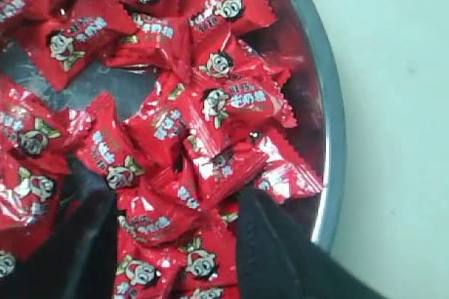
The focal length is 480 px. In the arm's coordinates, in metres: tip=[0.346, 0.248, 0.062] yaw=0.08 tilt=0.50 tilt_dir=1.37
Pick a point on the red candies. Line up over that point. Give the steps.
Red candies: at (163, 124)
Going straight down, the gripper lands at: (154, 200)
Gap right in the picture ≈ 0.005 m
Gap up in the picture ≈ 0.028 m
Picture right, in the arm's axes = (cos(yaw), sin(yaw)) = (cos(0.08), sin(0.08)) = (0.997, 0.080)
Picture up, in the arm's axes = (-sin(yaw), cos(yaw)) = (-0.080, 0.997)
Move = gap right × picture right + gap up × picture up = 0.005 × (0.997, 0.080) + 0.028 × (-0.080, 0.997) = (0.003, 0.028) m
Goal = tip + move = (0.346, 0.248) + (0.003, 0.028) = (0.349, 0.276) m
Length of the move = √(0.003² + 0.028²) = 0.028 m
Already lined up (within 0.02 m)? 0.028 ≥ 0.02, so no
